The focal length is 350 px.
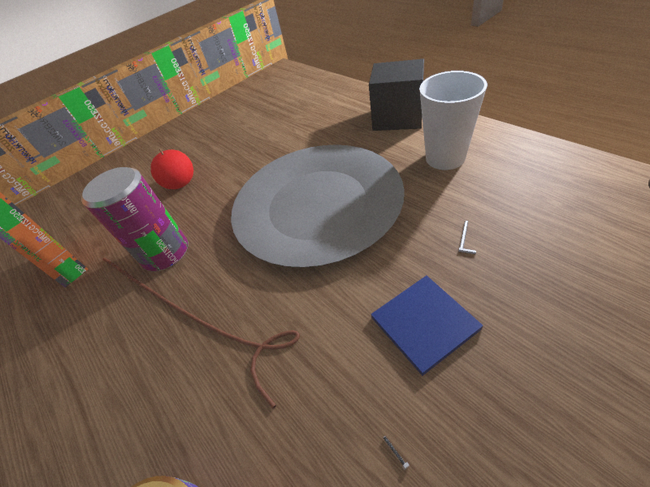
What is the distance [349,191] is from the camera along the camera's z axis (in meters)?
0.486

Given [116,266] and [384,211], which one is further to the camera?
[116,266]

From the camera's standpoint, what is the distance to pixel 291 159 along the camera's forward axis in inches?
21.43

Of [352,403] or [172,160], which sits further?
[172,160]

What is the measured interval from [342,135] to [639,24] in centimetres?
242.2

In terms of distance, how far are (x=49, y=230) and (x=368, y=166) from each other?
19.87 inches

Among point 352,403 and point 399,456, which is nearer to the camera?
point 399,456

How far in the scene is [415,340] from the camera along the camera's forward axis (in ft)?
1.085

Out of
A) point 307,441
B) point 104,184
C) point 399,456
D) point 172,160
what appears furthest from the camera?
point 172,160

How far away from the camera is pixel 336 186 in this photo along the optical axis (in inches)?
19.64

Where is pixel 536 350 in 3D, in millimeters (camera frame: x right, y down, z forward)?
(188, 95, 314)

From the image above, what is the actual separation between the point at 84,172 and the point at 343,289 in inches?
22.30

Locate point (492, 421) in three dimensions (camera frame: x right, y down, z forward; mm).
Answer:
(135, 143, 285)

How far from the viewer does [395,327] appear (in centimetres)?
34.2

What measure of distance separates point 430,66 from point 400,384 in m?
2.177

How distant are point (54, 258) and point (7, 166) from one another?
27.8 centimetres

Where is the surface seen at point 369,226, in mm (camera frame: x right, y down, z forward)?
(54, -21, 430)

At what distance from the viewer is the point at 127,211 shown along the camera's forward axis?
0.382 metres

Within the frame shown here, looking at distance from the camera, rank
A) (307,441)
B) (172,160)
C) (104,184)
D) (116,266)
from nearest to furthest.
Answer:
1. (307,441)
2. (104,184)
3. (116,266)
4. (172,160)

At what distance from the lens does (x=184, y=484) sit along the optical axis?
0.266m

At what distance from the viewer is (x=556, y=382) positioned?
295 millimetres

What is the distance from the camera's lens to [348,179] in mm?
504

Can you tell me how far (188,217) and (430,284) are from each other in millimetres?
353
